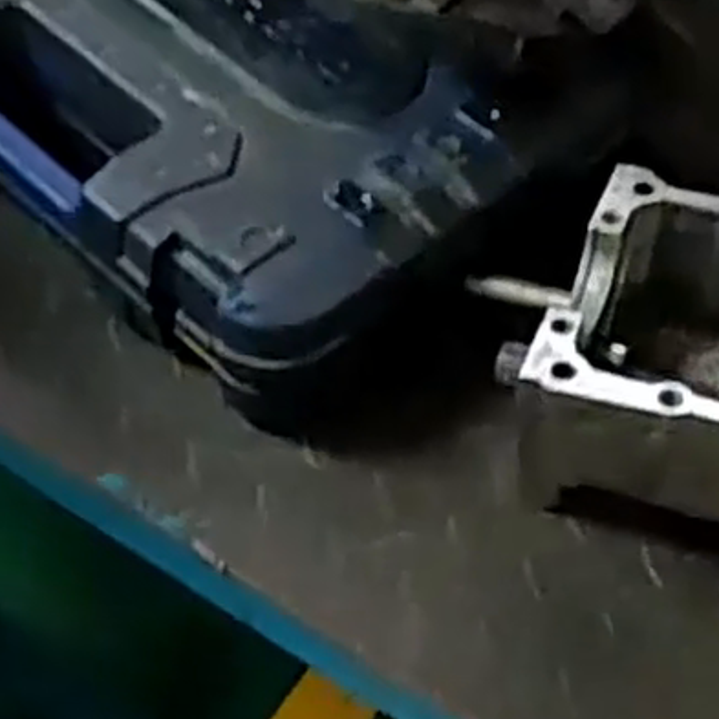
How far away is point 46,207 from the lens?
0.596 meters

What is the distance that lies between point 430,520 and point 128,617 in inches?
22.38

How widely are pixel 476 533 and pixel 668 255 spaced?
0.155 metres

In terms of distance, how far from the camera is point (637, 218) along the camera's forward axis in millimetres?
576

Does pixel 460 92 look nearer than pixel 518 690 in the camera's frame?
No

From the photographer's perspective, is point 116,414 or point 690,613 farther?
point 116,414

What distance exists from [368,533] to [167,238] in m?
0.159

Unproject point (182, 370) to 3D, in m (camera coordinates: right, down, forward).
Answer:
(-0.086, 0.006, 0.611)

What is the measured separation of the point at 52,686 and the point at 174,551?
567 millimetres

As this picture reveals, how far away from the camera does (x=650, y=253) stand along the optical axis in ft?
1.929

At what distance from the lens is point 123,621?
42.14 inches

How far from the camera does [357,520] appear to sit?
57.0 cm

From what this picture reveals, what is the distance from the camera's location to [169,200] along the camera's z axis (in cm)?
57.3

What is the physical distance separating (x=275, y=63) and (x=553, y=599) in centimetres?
29.2

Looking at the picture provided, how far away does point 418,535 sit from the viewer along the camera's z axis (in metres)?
0.568

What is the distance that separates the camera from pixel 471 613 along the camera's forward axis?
547 mm

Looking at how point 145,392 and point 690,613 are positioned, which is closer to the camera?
point 690,613

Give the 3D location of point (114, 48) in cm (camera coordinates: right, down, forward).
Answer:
(-11.9, -14.9, 62.4)

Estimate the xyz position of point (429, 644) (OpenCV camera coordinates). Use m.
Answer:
(0.030, 0.123, 0.534)

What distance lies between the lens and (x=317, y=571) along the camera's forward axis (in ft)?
1.799

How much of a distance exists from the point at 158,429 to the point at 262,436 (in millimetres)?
50
